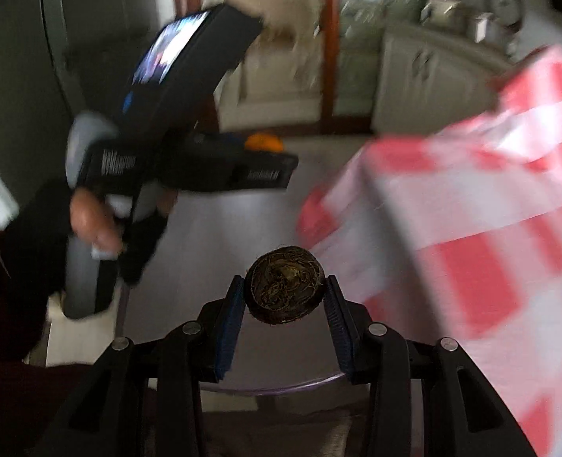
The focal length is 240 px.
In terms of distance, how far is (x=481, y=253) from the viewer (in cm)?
10.9

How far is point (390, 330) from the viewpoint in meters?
0.07

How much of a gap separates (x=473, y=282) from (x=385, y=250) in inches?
2.32

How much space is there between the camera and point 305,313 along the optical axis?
10.9cm

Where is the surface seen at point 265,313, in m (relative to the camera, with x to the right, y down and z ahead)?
(-0.007, 0.039, 0.108)

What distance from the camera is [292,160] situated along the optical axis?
15.0 centimetres

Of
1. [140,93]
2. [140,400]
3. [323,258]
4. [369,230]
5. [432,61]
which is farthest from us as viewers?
[432,61]

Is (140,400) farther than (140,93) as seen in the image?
No

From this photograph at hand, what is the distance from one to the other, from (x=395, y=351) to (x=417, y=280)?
0.06m

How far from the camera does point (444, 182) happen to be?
14.7 centimetres

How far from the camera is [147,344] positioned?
0.238ft

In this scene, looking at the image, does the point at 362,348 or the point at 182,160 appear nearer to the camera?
the point at 362,348

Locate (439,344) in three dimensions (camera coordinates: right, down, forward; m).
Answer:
(0.054, 0.041, 0.064)

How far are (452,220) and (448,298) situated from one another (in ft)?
0.18

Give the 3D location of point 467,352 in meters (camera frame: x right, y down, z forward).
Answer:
(0.086, 0.058, 0.077)

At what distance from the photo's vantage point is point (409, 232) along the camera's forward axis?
123 millimetres

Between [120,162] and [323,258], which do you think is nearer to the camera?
[120,162]

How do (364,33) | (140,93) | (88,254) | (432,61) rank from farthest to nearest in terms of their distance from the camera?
(364,33) → (432,61) → (88,254) → (140,93)

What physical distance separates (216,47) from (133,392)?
0.14 meters

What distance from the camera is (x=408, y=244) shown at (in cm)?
12.0

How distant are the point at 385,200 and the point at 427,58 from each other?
1000 millimetres

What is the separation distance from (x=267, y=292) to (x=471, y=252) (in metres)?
0.12

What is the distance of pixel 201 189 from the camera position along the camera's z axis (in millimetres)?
117
